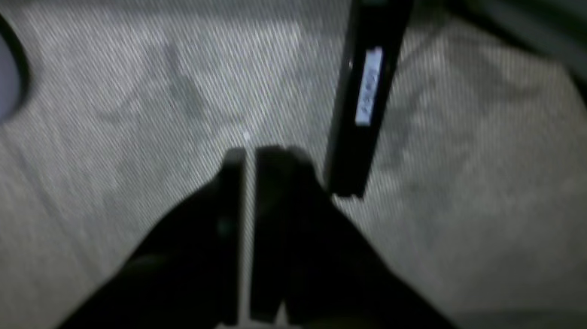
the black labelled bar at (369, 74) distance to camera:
0.561m
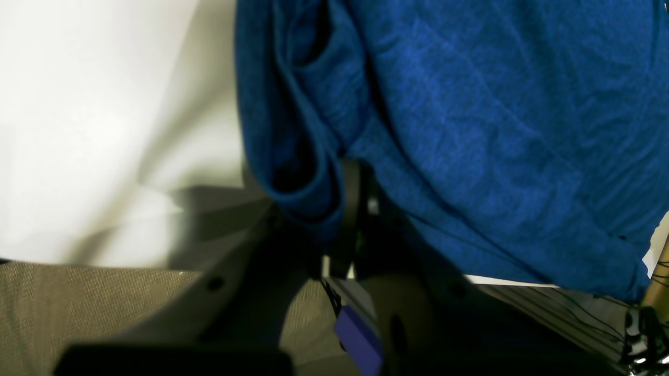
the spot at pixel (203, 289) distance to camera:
0.060m
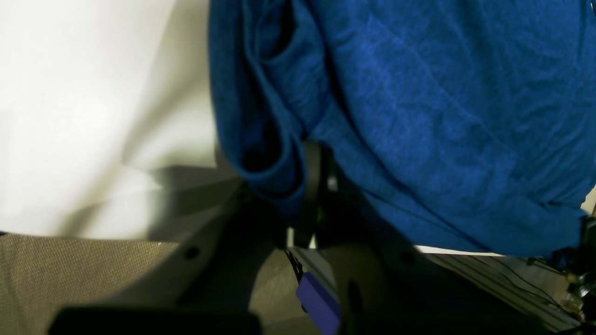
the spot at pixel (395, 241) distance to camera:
0.068m
